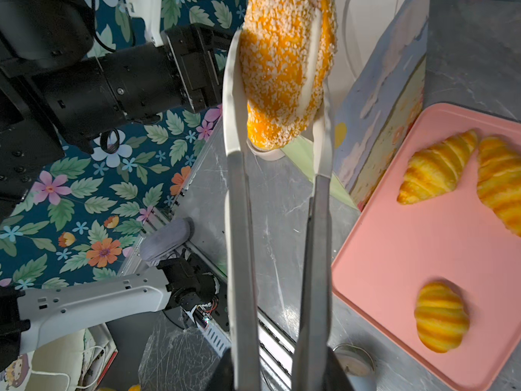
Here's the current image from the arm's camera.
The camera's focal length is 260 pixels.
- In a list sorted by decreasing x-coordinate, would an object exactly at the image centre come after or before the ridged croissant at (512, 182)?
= after
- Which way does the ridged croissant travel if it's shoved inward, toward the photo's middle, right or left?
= left
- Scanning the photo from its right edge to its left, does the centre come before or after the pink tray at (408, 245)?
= after
